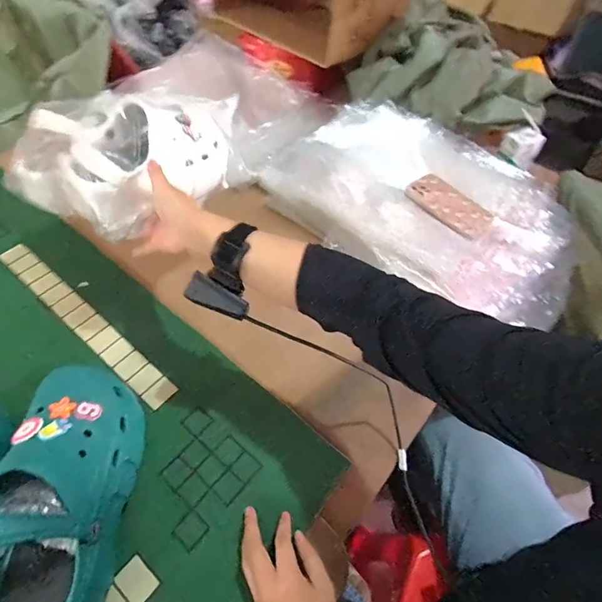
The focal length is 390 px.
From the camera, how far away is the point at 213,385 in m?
0.526

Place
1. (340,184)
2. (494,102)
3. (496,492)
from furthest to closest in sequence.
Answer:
1. (494,102)
2. (340,184)
3. (496,492)

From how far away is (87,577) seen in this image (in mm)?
352

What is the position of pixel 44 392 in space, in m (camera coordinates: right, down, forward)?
(-0.279, 0.100, 0.427)

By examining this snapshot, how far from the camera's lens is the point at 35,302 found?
0.601 meters

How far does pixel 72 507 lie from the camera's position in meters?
0.359

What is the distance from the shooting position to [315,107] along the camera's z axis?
850mm

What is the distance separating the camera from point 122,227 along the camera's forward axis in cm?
48.5

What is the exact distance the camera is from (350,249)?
0.673 m

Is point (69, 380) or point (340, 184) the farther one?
point (340, 184)

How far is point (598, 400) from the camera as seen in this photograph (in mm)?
255

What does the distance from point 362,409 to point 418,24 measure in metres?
0.809

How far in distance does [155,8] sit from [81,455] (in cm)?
222.9

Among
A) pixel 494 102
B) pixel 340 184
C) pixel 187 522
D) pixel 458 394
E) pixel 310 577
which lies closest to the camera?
pixel 458 394

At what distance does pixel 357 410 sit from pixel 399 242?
10.80 inches

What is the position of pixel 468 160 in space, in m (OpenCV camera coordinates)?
(0.322, -0.270, 0.753)

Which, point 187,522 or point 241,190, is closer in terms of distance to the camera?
point 187,522

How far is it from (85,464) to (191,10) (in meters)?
2.189

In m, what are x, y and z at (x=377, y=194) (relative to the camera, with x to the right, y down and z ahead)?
(0.141, -0.195, 0.720)

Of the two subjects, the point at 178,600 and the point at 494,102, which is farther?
the point at 494,102

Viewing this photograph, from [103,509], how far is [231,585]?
0.154 m

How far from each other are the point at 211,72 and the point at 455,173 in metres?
0.589

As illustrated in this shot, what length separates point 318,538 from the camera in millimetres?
437
